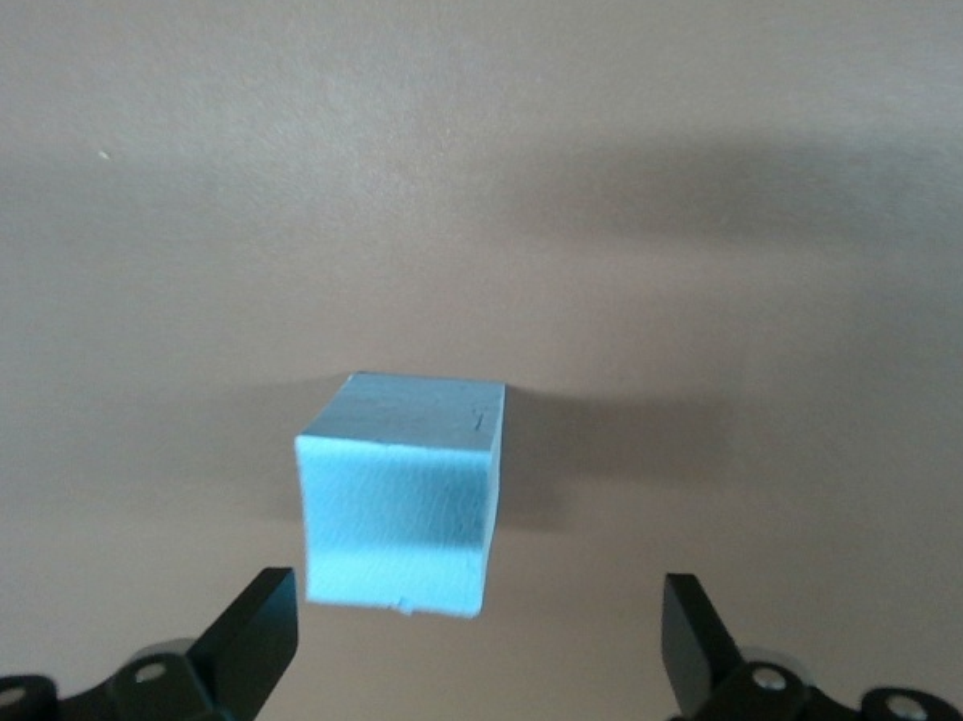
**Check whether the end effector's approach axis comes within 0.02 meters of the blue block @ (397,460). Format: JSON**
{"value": false}

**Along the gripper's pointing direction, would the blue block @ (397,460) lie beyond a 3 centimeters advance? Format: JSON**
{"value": false}

